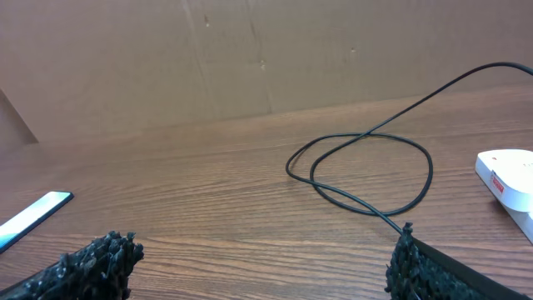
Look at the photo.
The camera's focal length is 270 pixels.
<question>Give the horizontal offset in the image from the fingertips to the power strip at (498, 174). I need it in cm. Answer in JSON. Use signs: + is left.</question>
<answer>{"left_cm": -24.1}</answer>
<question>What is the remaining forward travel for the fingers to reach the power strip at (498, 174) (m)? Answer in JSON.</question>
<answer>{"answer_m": 0.170}</answer>
